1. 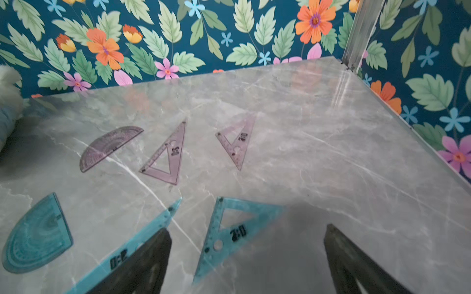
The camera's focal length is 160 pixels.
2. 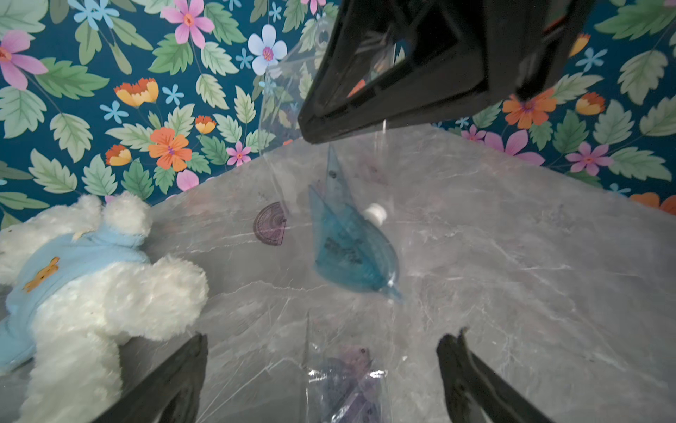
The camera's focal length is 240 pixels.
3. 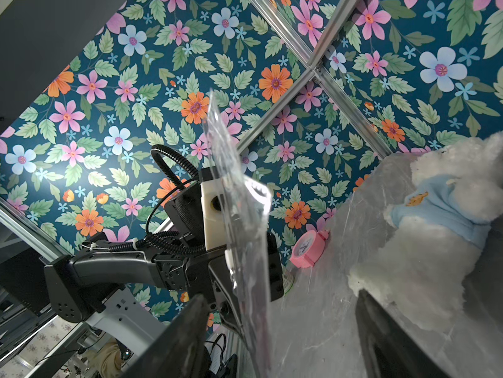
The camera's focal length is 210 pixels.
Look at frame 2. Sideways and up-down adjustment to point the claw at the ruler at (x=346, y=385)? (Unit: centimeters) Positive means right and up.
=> (+2.0, -16.9)
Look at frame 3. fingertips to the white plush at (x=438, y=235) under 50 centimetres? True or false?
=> True
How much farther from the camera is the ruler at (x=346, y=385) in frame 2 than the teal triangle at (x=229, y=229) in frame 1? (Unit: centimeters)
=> 6.4
